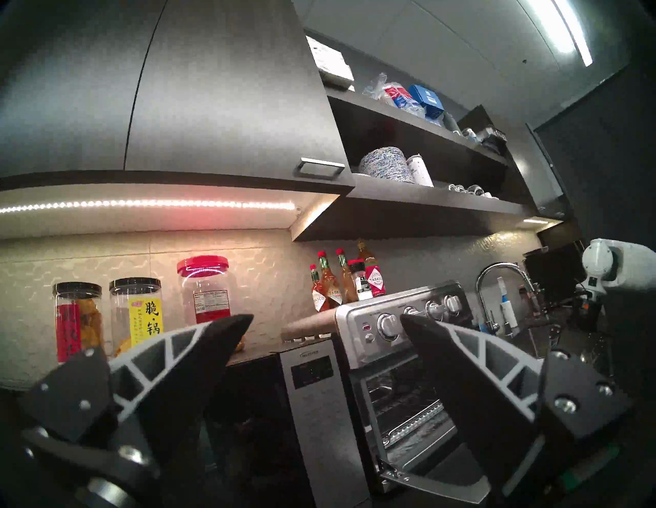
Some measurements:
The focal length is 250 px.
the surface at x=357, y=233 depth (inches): 37
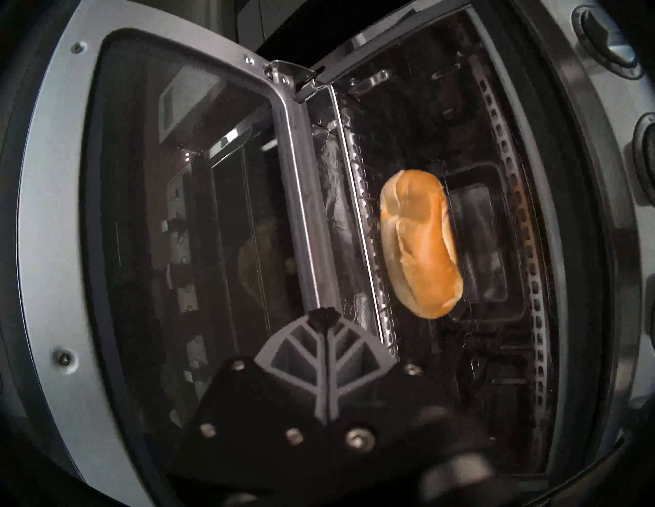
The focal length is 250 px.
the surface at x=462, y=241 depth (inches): 16
